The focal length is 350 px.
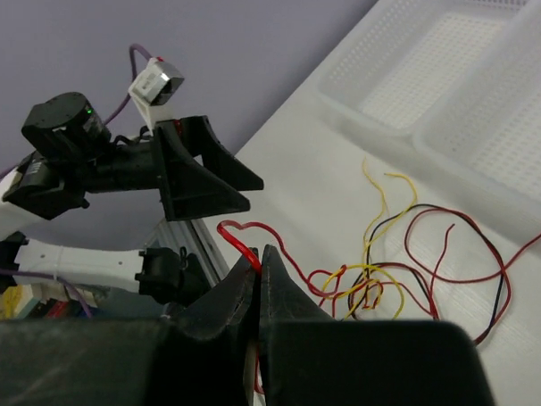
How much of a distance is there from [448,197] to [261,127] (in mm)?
535

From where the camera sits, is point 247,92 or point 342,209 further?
point 247,92

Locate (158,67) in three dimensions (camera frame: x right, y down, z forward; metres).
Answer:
(-0.113, -0.137, 0.358)

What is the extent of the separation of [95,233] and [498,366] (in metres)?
0.860

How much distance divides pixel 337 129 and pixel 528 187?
35.5 centimetres

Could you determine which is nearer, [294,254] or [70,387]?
[70,387]

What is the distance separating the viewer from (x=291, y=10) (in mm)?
798

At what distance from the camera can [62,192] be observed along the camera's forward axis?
404mm

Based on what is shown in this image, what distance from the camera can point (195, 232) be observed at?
83.7cm

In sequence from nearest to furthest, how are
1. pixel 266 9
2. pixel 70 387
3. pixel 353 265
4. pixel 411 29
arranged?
pixel 70 387
pixel 353 265
pixel 411 29
pixel 266 9

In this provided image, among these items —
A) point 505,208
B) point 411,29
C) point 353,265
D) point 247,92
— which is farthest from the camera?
point 247,92

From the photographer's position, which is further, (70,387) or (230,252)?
(230,252)

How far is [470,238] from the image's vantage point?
1.536ft

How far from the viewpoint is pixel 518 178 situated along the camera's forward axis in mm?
462

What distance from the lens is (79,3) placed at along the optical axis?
2.068ft

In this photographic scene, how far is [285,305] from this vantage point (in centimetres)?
8.3

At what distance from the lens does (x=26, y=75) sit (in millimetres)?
649

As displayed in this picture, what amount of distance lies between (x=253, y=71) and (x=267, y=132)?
5.73 inches

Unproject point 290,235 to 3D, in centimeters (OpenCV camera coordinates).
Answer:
(3.7, 6.0, 65.5)

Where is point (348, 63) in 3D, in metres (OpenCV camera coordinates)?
(0.147, -0.262, 0.663)

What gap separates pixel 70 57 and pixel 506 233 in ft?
2.567

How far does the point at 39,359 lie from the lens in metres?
0.032

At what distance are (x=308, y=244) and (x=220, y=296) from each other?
21.27 inches
